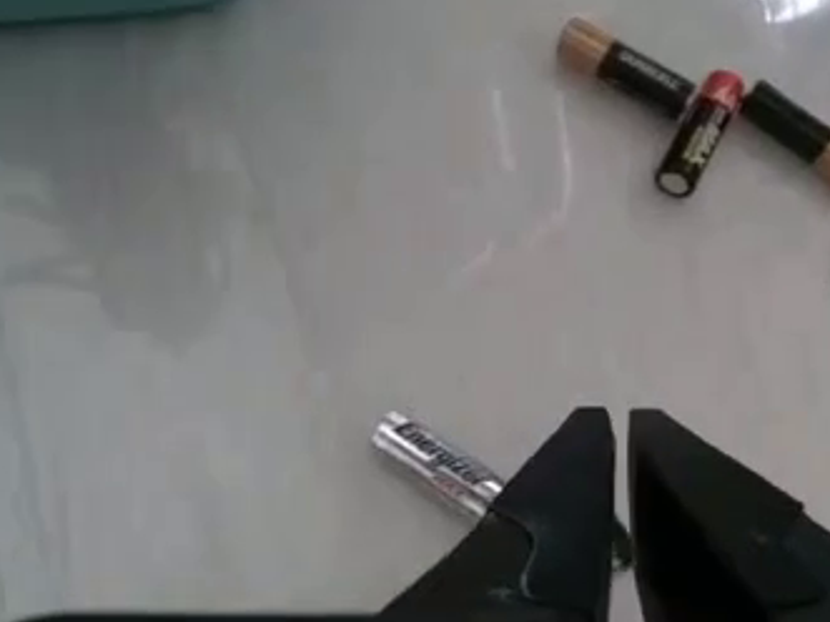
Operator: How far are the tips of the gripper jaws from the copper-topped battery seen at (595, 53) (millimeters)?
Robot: 195
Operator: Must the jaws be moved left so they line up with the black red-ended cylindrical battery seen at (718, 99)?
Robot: Nope.
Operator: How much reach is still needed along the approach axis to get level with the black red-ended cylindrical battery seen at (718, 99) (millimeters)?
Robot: 184
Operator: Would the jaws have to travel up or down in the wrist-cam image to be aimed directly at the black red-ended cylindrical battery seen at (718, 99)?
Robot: up
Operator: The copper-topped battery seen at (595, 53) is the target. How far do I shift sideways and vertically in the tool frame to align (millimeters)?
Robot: 10 to the right, then 39 up
